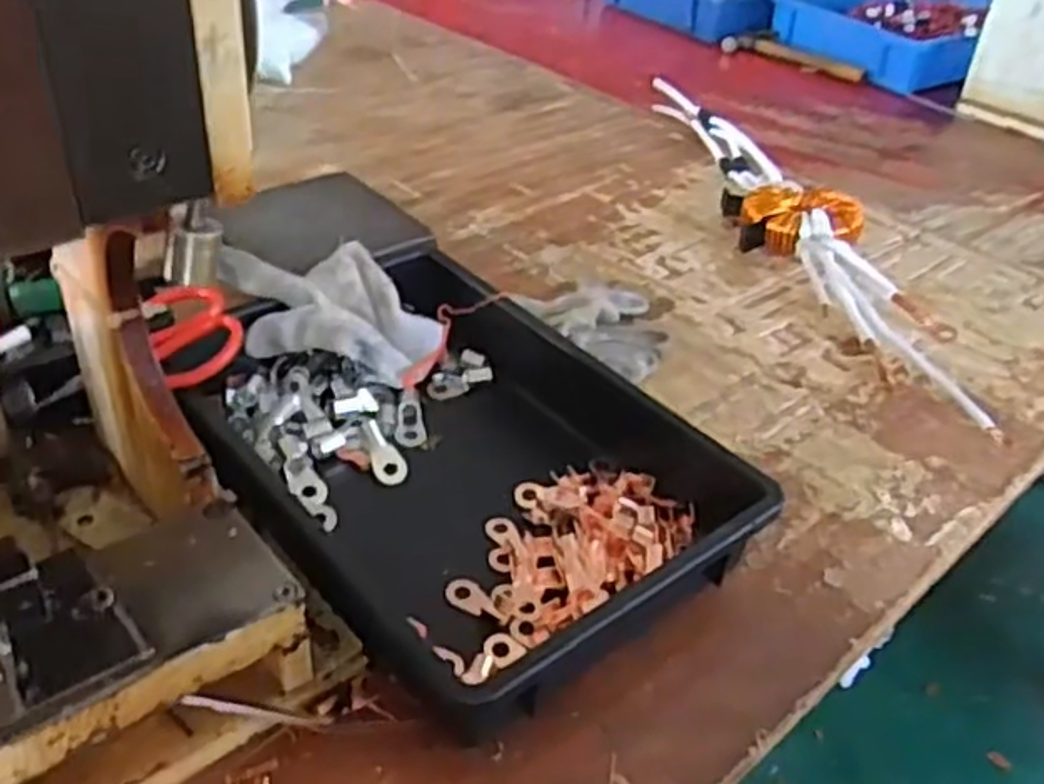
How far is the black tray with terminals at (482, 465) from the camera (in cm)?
63.6
